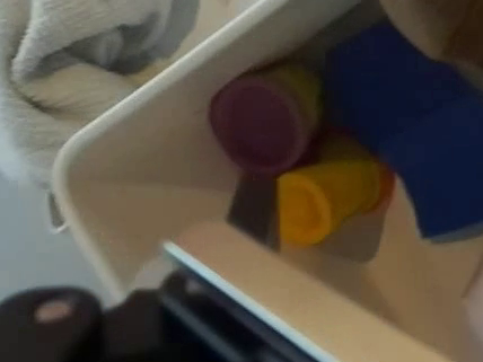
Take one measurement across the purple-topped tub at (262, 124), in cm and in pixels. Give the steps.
Real size ≈ 5.6 cm
Edge pixels: (213, 135), (323, 108)
Apparent size = √((323 − 213)² + (135 − 108)²) = 113 px
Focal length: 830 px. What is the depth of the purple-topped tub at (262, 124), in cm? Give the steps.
Distance = focal length × real size / apparent size = 830 × 5.6 / 113 = 41.1 cm
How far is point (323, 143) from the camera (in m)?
0.42
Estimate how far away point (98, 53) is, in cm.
45.6
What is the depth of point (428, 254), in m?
0.45
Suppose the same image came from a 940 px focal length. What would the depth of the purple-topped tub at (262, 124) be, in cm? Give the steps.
Distance = focal length × real size / apparent size = 940 × 5.6 / 113 = 46.6 cm
